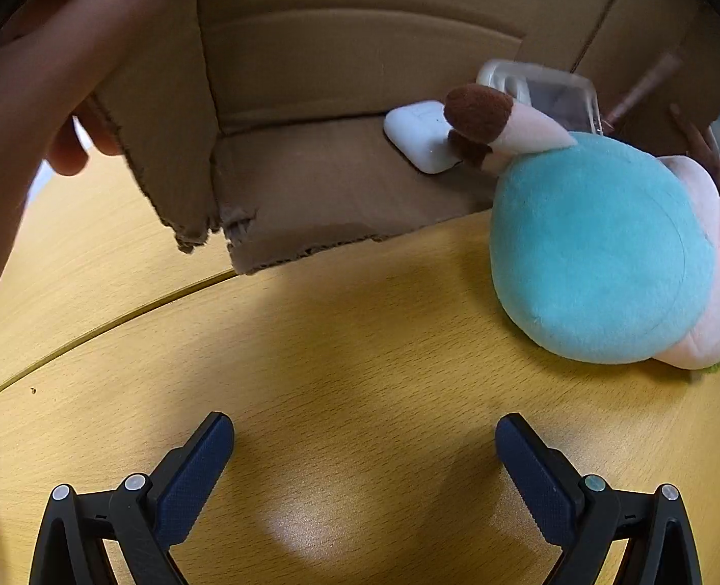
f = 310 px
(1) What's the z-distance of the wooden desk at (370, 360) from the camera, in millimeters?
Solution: 127
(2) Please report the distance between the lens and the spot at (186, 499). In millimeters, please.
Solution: 63
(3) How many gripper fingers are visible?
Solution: Two gripper fingers.
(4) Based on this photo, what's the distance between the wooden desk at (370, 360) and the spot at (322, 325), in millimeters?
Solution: 28
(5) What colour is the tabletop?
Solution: The tabletop is a yellowish light brown.
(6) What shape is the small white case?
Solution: It is a rounded rectangle with smooth corners.
